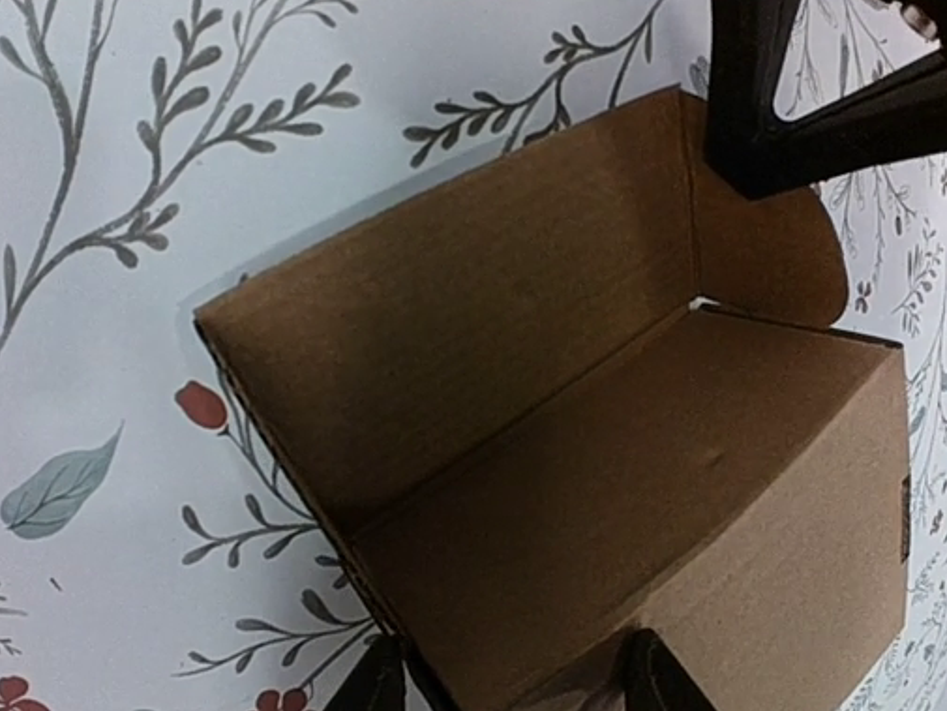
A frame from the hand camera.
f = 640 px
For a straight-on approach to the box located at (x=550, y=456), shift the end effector 8mm right and 13mm up.
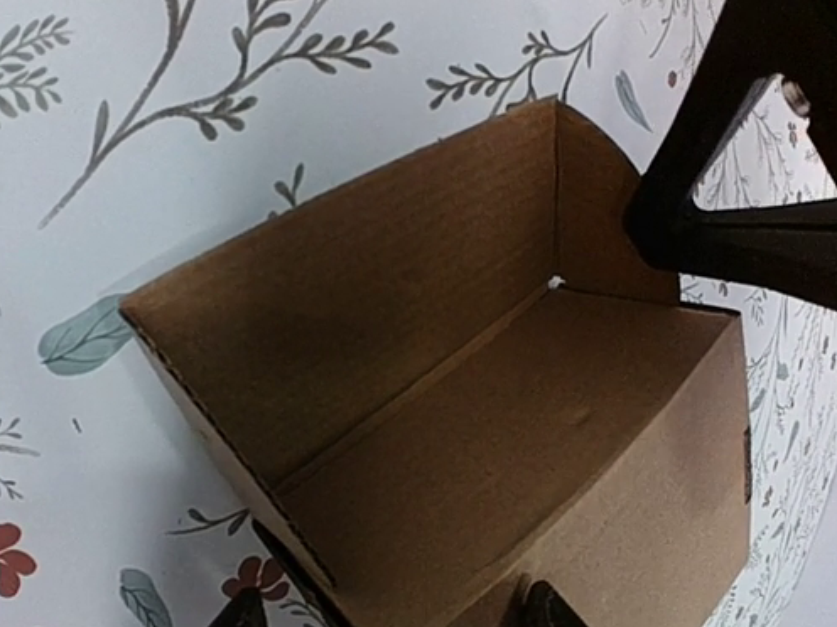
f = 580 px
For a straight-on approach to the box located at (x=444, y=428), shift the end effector 12mm right and 13mm up.
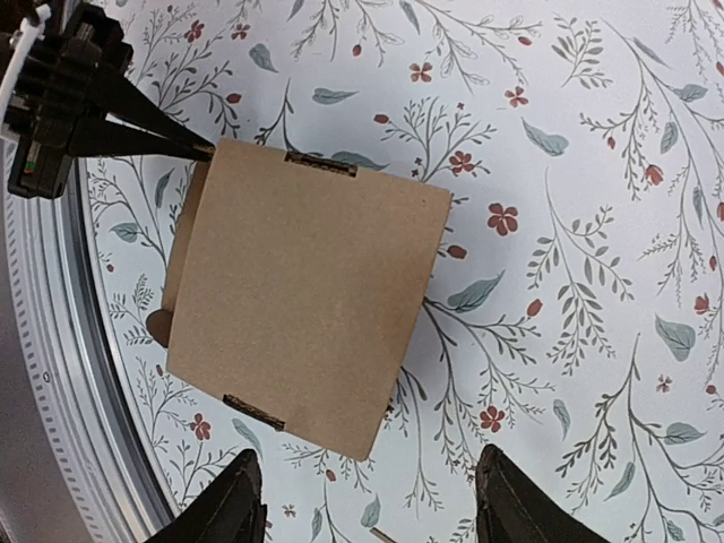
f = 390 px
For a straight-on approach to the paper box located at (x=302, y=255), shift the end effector 24mm left and 31mm up.
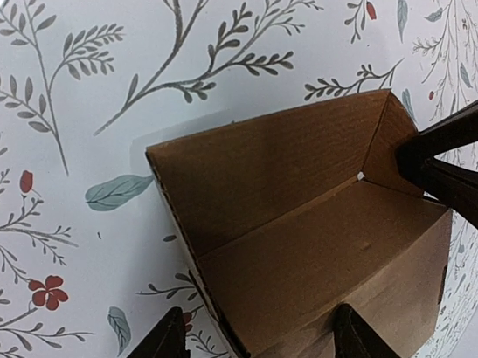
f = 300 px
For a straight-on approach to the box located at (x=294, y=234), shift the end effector 15mm right and 8mm up.
